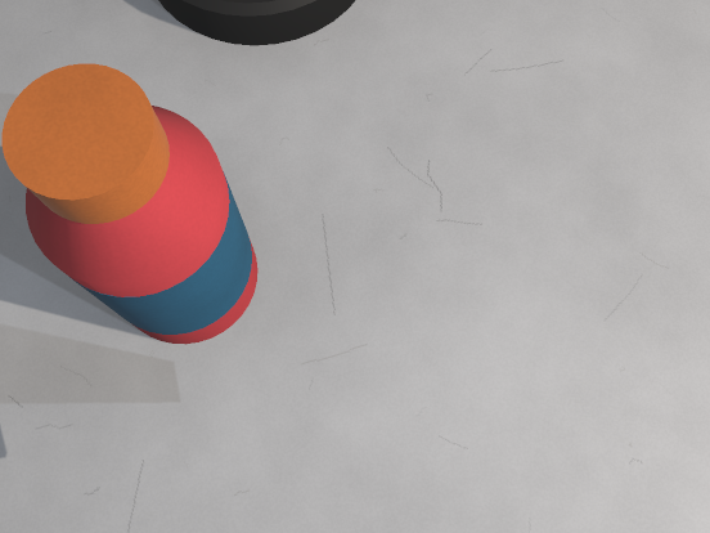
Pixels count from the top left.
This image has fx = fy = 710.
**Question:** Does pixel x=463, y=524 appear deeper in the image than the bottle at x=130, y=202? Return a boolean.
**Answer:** True

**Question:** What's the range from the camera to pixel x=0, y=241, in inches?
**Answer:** The camera is 9.4 inches from pixel x=0, y=241.

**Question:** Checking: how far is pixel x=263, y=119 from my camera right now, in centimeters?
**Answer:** That's 25.3 centimeters.

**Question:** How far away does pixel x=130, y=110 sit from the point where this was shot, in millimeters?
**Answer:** It's about 142 millimeters away.

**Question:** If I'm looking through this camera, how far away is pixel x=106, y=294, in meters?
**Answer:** Estimated at 0.172 meters.

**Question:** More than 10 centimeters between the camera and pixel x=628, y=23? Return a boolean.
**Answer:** True

